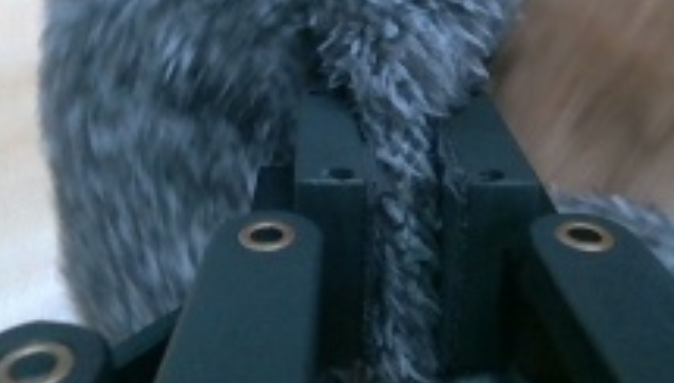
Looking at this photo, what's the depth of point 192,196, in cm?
10.6 centimeters
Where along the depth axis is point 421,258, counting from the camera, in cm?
9.2 centimeters
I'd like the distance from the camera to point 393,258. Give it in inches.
3.6 inches
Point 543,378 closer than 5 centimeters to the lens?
nope
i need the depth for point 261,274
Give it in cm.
7.1 centimeters
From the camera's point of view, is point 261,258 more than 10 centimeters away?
nope
